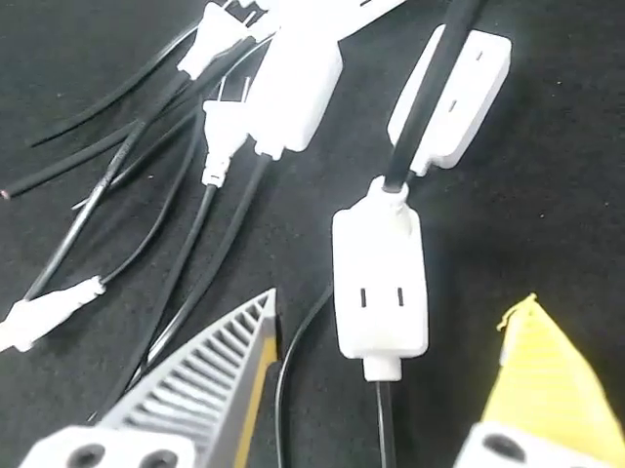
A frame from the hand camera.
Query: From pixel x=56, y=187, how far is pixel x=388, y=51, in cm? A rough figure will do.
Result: Around 18 centimeters.
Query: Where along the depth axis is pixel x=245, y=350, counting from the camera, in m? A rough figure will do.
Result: 0.10 meters, roughly.
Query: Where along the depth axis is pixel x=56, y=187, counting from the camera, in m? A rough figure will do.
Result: It's 0.23 meters away.
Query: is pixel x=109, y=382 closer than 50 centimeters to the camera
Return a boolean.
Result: true
